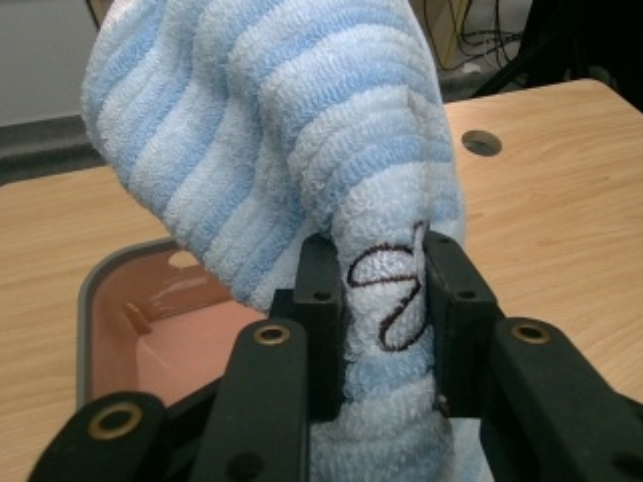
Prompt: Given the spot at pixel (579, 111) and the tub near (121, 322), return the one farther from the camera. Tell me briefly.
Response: Probably the spot at pixel (579, 111).

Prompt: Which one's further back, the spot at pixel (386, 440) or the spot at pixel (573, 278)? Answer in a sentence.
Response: It's the spot at pixel (573, 278).

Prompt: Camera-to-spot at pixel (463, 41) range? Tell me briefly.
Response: About 168 centimetres.

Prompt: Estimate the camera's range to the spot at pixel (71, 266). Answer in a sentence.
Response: The camera is 40 centimetres from the spot at pixel (71, 266).

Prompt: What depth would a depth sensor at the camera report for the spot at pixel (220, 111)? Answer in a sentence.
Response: The spot at pixel (220, 111) sits about 10 centimetres away.

